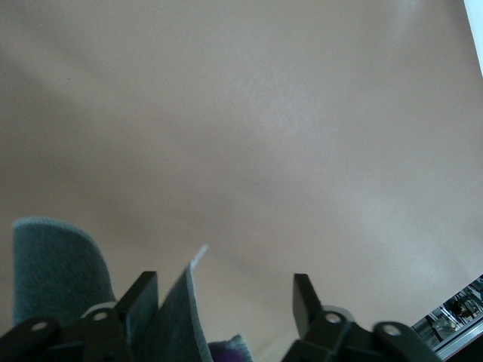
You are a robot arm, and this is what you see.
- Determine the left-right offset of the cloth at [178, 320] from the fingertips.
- Left 22 millimetres
